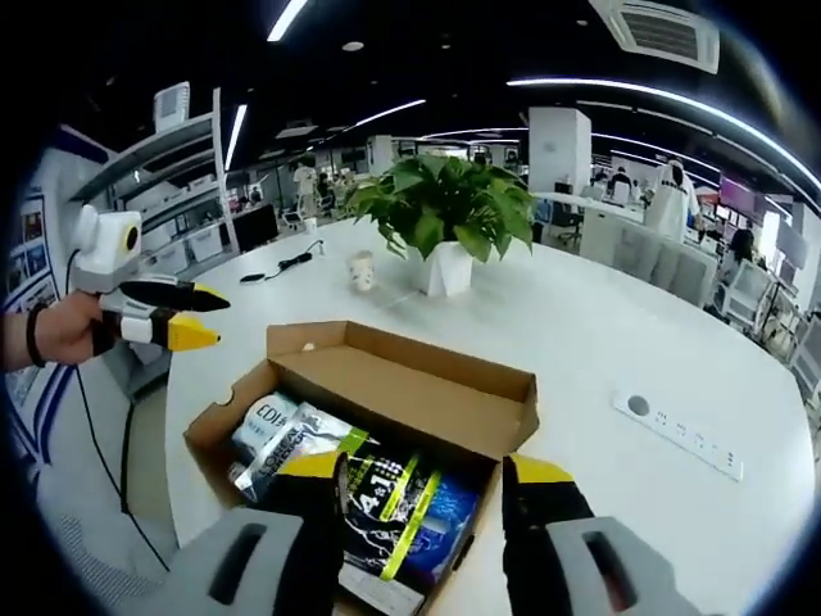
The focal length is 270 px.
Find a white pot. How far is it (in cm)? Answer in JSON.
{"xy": [443, 275], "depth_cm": 55.3}
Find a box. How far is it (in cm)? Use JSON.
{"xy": [466, 410], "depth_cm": 26.8}
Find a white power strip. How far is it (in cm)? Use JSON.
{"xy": [636, 403], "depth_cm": 29.6}
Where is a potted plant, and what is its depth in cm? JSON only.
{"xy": [445, 211], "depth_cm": 46.0}
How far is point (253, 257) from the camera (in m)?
1.076
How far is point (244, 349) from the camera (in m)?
0.463
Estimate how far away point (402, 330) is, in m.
0.486
